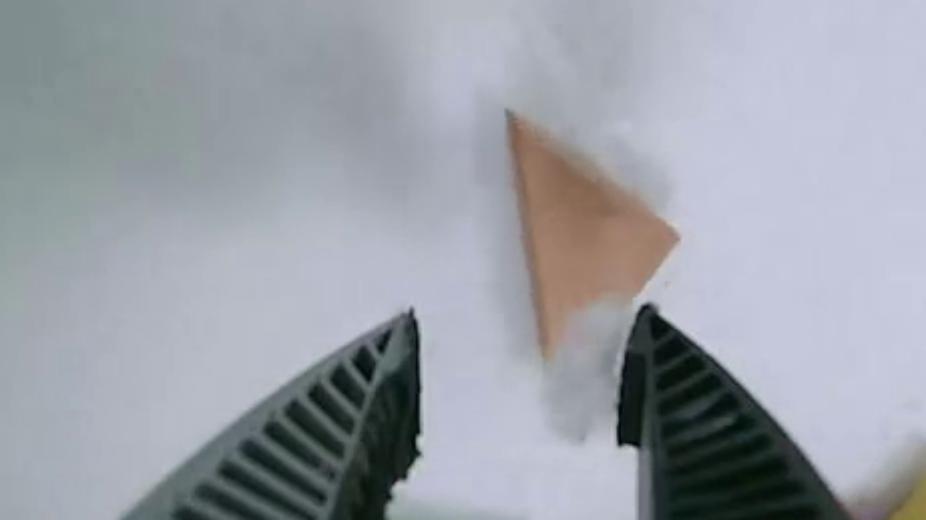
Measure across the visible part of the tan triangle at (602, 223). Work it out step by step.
Actual size ≈ 2.1 cm
Edge pixels: (525, 235), (654, 215)
Size in the image = √((654 − 525)² + (235 − 215)²) = 131 px
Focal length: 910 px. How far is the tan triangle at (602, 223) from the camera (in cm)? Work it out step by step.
Depth = focal length × actual size / size in the image = 910 × 2.1 / 131 = 14.6 cm
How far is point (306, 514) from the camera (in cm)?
9.4
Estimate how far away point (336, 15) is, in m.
0.131
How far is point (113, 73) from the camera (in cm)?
13.0
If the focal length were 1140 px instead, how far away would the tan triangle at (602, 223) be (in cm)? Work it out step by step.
Depth = focal length × actual size / size in the image = 1140 × 2.1 / 131 = 18.3 cm
